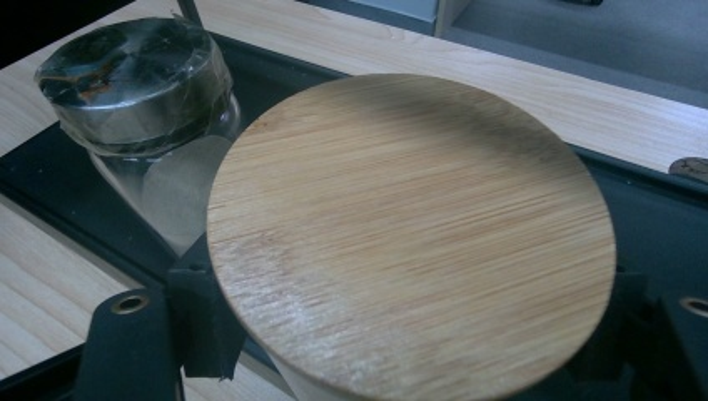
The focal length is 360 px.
Looking at the metal lid at (136, 81), how wide is it, in mm? Number only. Answer: 54
Report the depth value at the metal lid at (136, 81). I need it in mm. Number only. Answer: 110
